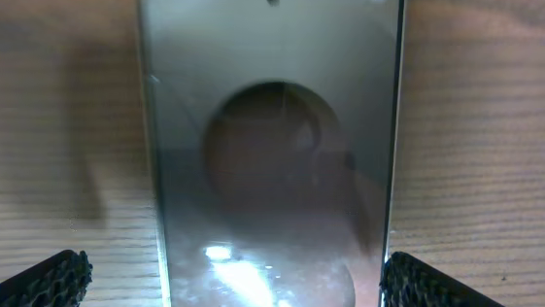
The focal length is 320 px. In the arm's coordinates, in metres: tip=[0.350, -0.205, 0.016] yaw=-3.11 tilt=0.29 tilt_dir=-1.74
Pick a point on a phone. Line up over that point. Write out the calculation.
Phone: pixel (274, 178)
Going straight down, the gripper lands at: (230, 241)
Error right in the image ≈ 0.015 m
Error up in the image ≈ 0.025 m
Image right, in the arm's axes = (cos(yaw), sin(yaw)) = (cos(-3.11), sin(-3.11)) = (-1.000, -0.032)
Image up, in the arm's axes = (-sin(yaw), cos(yaw)) = (0.032, -1.000)
Move = error right × image right + error up × image up = 0.015 × (-1.000, -0.032) + 0.025 × (0.032, -1.000) = (-0.014, -0.025) m
New position = tip + move = (0.350, -0.205) + (-0.014, -0.025) = (0.336, -0.230) m
Length of the move = √((-0.014)² + (-0.025)²) = 0.029 m
Already lined up (within 0.02 m)? 0.029 ≥ 0.02, so no
